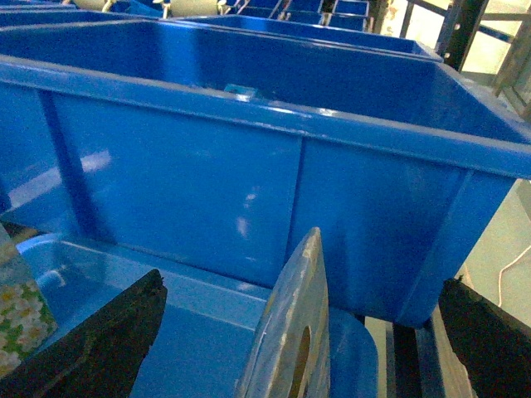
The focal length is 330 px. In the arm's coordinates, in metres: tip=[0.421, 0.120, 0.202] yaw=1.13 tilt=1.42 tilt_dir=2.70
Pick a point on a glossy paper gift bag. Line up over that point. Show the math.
Glossy paper gift bag: at (286, 332)
Where the gripper would land: (298, 305)
Gap right in the picture ≈ -0.004 m
Gap up in the picture ≈ -0.011 m
Picture right, in the arm's axes = (cos(yaw), sin(yaw)) = (cos(1.13), sin(1.13)) = (0.427, 0.904)
Picture up, in the arm's axes = (-sin(yaw), cos(yaw)) = (-0.904, 0.427)
Move = gap right * picture right + gap up * picture up = -0.004 * (0.427, 0.904) + (-0.011) * (-0.904, 0.427) = (0.008, -0.008) m
Target = tip + move = (0.421, 0.120) + (0.008, -0.008) = (0.429, 0.112) m
Length of the move = sqrt(0.008^2 + (-0.008)^2) = 0.011 m
Lined up before the move (within 0.02 m)? 0.011 < 0.02, so yes
